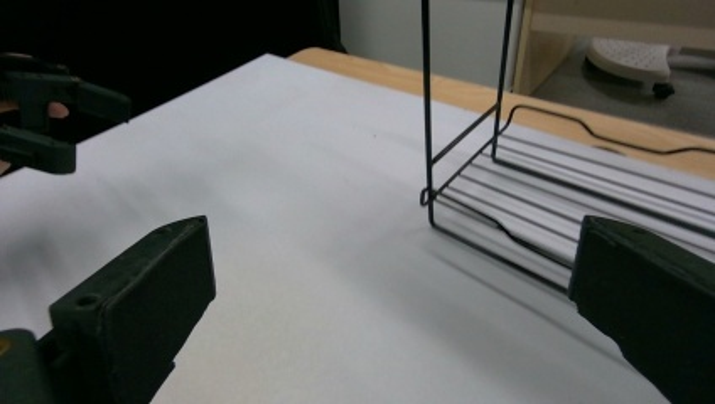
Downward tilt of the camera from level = 42°
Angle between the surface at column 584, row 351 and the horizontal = 0°
